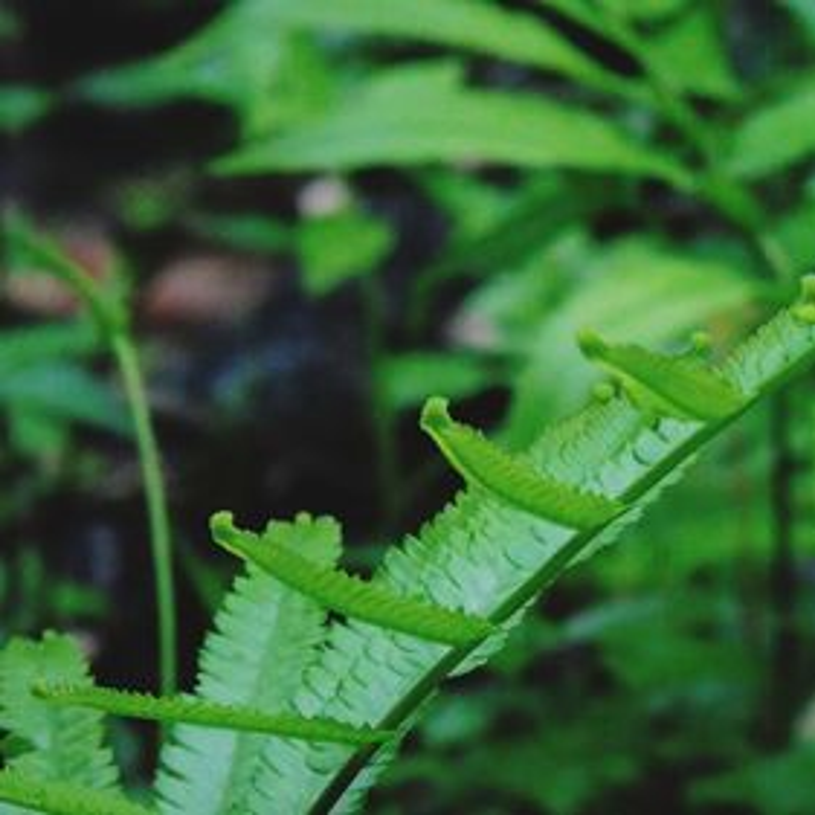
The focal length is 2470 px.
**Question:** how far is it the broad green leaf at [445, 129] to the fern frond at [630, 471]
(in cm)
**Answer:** Just about 34.0cm.

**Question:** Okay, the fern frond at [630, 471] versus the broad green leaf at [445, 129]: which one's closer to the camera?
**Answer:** Going with the fern frond.

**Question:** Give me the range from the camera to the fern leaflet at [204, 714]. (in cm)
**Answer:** Approximately 38.0cm.

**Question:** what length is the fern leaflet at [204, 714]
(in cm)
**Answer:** I'd say 5.5cm.

